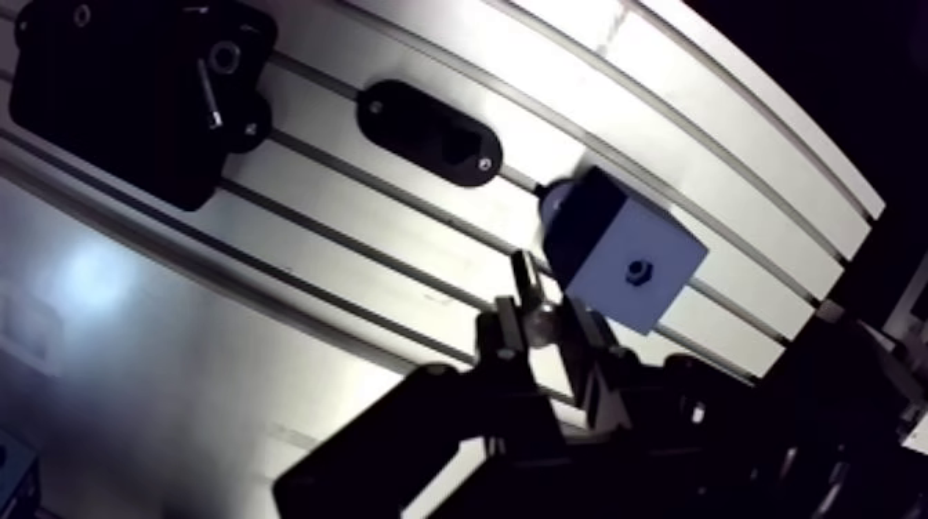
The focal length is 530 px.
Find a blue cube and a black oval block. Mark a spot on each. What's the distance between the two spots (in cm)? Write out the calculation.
Blue cube: at (629, 257), depth ≈ 31.6 cm
Black oval block: at (428, 131), depth ≈ 33.7 cm
Gap in the image plane ≈ 14.9 cm
Depth gap = 33.7 − 31.6 = 2.1 cm
Distance = √(gap in the image plane² + depth gap²) = √(14.9² + 2.1²) = 15.0 cm
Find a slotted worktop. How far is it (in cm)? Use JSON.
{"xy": [345, 262], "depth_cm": 39.0}
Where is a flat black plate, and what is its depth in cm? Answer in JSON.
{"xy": [118, 104], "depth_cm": 31.6}
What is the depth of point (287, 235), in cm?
37.9
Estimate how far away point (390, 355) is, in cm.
42.8
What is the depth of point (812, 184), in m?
0.367
